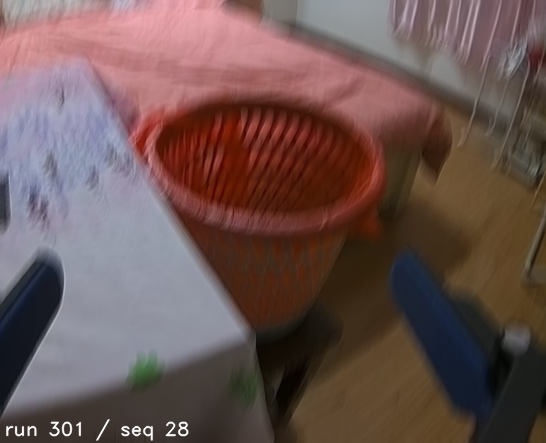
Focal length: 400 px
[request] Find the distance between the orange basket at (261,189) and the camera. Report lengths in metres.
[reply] 0.63 m
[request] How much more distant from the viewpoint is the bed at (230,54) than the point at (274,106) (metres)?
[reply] 0.88 m
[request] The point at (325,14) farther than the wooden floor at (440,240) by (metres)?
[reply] 1.55 m
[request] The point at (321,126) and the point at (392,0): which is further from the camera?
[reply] the point at (392,0)
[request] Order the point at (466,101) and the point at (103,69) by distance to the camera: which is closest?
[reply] the point at (103,69)
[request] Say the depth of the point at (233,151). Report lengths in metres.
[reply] 0.59 m
